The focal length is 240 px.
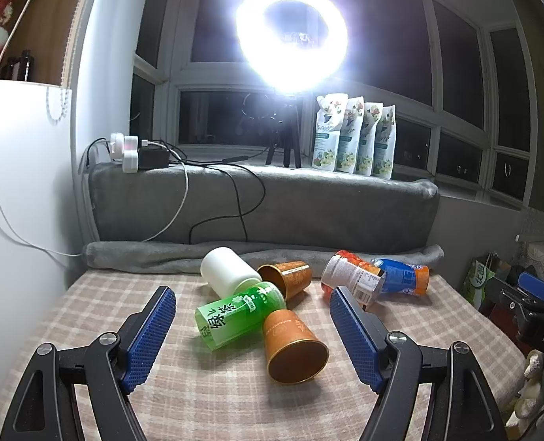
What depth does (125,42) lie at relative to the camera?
0.479 meters

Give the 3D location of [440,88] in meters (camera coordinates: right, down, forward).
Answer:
(1.111, -0.852, 1.121)

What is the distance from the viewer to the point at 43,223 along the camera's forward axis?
1.001 feet

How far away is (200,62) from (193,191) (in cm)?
91.9

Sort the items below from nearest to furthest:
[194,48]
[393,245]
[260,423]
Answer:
[260,423] < [393,245] < [194,48]

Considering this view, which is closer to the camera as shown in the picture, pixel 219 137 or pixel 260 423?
pixel 260 423

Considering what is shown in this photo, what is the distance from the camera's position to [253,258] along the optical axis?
451 mm

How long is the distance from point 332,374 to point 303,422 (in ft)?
0.264

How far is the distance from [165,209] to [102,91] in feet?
1.246

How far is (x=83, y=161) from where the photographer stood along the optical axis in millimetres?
408

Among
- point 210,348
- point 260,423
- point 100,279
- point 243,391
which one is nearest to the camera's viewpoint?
point 260,423

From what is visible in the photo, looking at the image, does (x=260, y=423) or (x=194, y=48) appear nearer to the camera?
(x=260, y=423)

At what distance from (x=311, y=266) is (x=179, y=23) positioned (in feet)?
4.111

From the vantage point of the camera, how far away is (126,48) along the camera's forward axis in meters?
0.498

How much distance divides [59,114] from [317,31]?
0.641 metres

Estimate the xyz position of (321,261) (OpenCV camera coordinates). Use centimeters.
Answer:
(9.8, 7.9, 46.5)

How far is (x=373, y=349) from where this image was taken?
67mm

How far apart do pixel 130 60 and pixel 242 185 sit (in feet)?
1.942

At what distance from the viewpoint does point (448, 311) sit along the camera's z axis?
1.202 ft

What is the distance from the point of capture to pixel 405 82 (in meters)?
1.131

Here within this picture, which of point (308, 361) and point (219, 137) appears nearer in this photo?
point (308, 361)

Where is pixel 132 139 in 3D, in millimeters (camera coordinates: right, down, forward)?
(-273, -163, 405)

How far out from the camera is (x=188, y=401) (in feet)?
0.648
